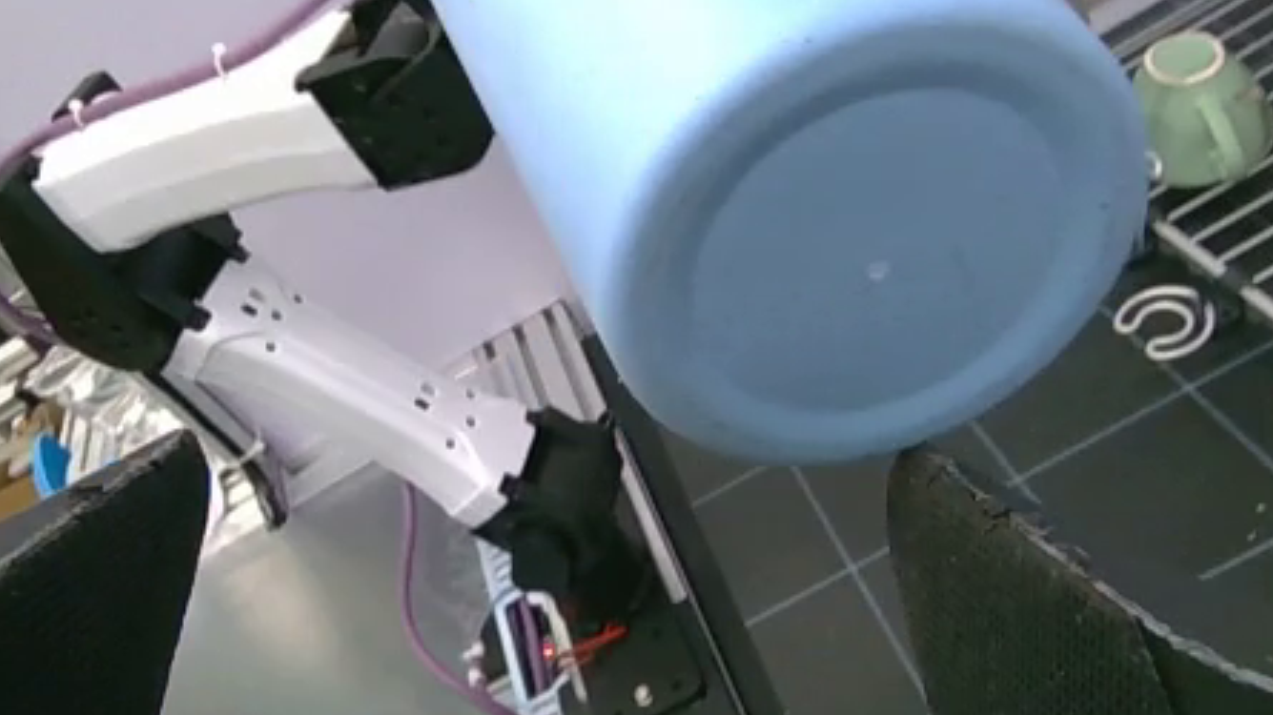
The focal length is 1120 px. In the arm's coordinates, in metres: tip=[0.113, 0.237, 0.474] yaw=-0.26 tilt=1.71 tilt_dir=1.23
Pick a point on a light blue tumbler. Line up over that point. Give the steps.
Light blue tumbler: at (856, 70)
Spot straight below the gripper: below the picture
Error right in the picture ≈ 0.055 m
Error up in the picture ≈ 0.001 m
Picture right, in the arm's axes = (cos(yaw), sin(yaw)) = (cos(-0.26), sin(-0.26)) = (0.966, -0.257)
Picture up, in the arm's axes = (-sin(yaw), cos(yaw)) = (0.257, 0.966)
Move = error right * picture right + error up * picture up = 0.055 * (0.966, -0.257) + 0.001 * (0.257, 0.966) = (0.053, -0.013) m
Target = tip + move = (0.113, 0.237) + (0.053, -0.013) = (0.166, 0.224) m
Distance to move = sqrt(0.053^2 + (-0.013)^2) = 0.055 m
Already lined up (within 0.02 m)? 0.055 >= 0.02, so no
